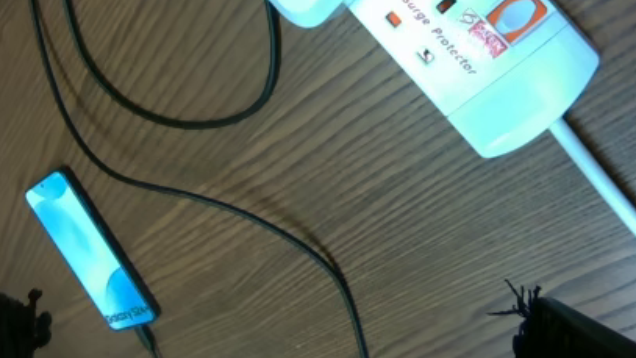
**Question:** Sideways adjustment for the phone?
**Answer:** 18.7 cm to the left.

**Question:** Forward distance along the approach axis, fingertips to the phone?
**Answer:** About 30.4 cm.

